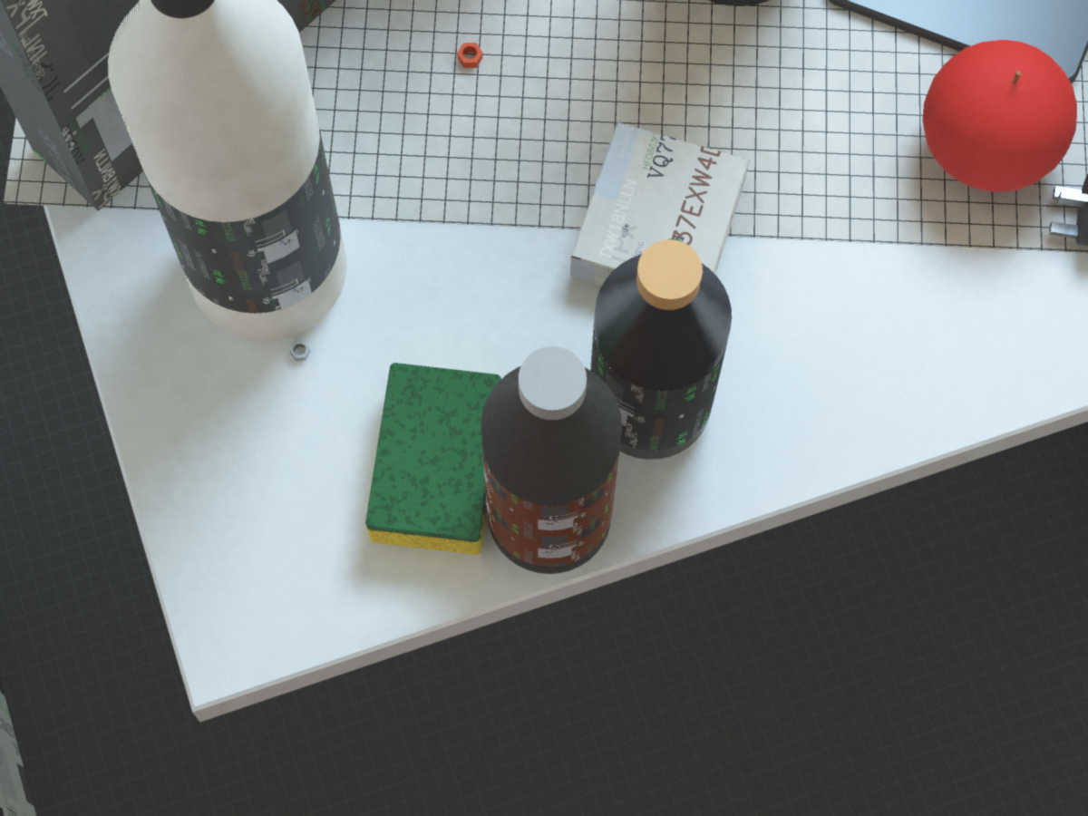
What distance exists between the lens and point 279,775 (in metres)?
1.83

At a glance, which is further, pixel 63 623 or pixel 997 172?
pixel 63 623

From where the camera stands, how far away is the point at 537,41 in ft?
3.96

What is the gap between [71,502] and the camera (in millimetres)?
1912

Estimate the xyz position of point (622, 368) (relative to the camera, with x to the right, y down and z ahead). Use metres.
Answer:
(0.038, -0.019, 1.012)

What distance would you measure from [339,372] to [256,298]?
7.4 cm

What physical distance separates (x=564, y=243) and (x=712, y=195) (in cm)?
8.7

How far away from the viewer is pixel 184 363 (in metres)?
1.14

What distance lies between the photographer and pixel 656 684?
185.6cm

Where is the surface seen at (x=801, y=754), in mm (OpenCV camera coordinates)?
(227, 306, 1836)

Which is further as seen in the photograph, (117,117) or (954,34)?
(954,34)

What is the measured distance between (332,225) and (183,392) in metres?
0.13

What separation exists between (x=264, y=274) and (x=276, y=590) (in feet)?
0.55

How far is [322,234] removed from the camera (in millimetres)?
1070

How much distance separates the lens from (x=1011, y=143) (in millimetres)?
1113

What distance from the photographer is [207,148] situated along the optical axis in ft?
3.04

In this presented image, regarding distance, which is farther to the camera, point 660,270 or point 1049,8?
point 1049,8
